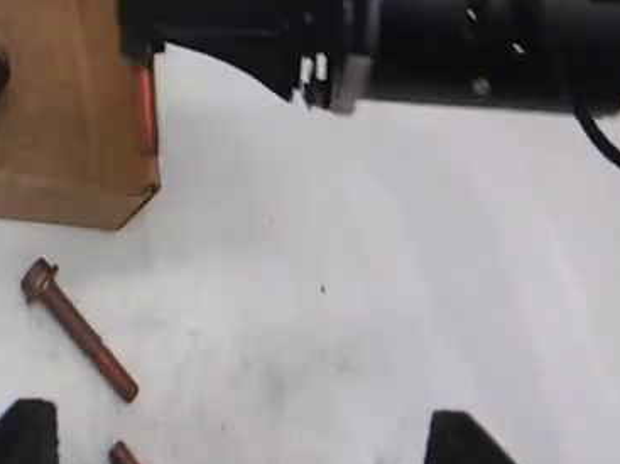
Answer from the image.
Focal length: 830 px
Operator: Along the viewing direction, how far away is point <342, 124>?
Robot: 0.514 meters.
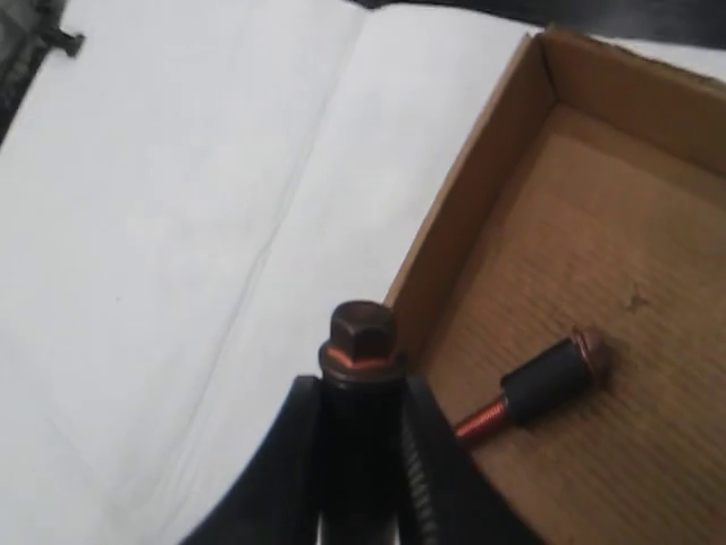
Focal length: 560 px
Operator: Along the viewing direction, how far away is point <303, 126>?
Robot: 0.397 meters.
